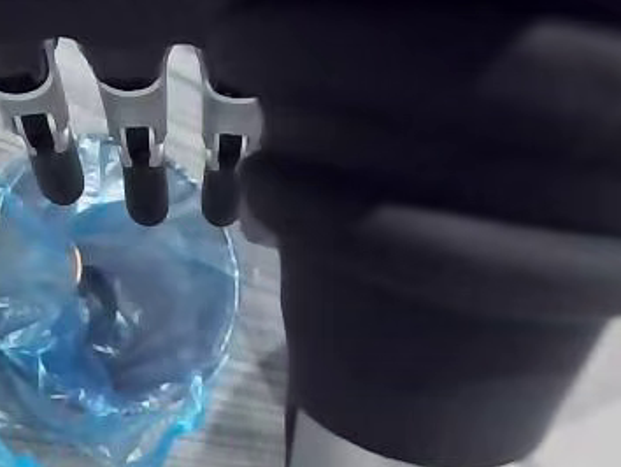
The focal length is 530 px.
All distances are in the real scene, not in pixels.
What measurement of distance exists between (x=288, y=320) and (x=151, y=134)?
121mm

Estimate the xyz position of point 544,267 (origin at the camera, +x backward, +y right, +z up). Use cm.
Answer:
(-5.0, 2.1, -0.3)

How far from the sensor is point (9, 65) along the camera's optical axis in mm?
109

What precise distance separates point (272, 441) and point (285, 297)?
26.37 inches

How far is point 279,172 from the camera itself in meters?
0.06

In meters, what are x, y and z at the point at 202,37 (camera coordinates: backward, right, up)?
(-0.073, -0.015, 0.026)

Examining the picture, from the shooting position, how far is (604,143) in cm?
4.8

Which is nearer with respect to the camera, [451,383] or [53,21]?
[451,383]

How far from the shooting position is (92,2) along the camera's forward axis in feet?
0.25

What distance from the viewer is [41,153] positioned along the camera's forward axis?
6.25 inches

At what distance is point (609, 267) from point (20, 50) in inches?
3.95

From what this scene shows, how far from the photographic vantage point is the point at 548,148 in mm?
48

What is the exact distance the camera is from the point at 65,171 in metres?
0.17

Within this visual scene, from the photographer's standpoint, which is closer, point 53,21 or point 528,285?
point 528,285

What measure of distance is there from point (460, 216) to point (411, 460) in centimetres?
2.7

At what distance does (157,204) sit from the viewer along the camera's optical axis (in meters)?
0.20

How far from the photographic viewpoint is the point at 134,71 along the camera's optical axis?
13.2cm

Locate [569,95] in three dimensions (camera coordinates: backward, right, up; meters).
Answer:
(-0.046, 0.020, 0.011)
